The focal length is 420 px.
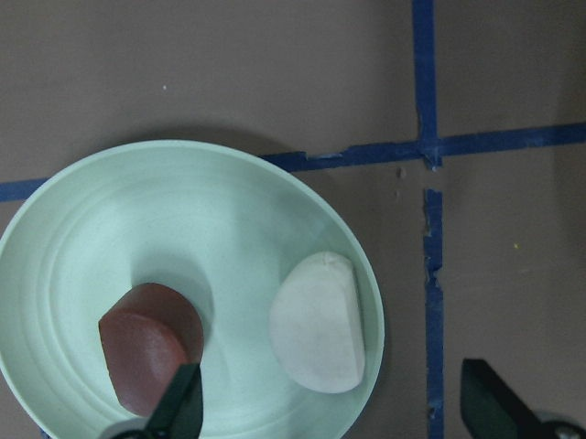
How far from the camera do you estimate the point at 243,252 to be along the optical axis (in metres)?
0.224

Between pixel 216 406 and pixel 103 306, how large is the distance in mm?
87

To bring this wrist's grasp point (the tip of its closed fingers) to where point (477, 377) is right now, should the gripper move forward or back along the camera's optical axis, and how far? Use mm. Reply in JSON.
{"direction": "back", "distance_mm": 28}

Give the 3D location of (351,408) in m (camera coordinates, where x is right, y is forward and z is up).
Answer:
(0.030, 0.226, -0.100)

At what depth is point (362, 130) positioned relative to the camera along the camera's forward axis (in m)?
0.210

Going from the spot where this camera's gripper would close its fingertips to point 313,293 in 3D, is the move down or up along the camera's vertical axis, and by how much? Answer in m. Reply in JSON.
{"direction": "up", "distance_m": 0.025}

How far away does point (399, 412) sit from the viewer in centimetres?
25.6

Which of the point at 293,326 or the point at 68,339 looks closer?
the point at 293,326

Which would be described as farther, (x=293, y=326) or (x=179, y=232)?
(x=179, y=232)

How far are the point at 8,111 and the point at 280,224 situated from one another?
14.6 cm

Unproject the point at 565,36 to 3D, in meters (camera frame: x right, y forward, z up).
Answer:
(0.126, 0.197, 0.087)

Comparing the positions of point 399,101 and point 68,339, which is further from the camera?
point 68,339

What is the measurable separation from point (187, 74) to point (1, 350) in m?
0.170

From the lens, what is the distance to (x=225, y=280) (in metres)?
0.229

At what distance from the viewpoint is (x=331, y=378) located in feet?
0.652

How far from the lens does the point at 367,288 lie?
0.689 feet

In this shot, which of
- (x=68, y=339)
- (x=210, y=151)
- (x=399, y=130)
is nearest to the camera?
(x=210, y=151)

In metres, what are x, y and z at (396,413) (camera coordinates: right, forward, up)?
(0.061, 0.256, -0.116)

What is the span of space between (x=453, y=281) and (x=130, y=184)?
0.579 ft

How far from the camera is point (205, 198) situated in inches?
8.45

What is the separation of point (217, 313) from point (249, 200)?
68 mm

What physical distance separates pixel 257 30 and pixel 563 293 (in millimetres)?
212

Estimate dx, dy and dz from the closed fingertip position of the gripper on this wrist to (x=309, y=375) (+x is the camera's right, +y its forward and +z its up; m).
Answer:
(-0.006, 0.040, -0.015)

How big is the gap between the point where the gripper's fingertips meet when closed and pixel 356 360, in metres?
0.039

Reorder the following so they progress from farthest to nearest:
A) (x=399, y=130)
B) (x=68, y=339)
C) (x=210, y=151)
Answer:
(x=68, y=339)
(x=399, y=130)
(x=210, y=151)

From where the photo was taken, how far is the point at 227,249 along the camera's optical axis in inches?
8.81

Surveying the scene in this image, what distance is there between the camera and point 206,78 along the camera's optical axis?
20.4 centimetres
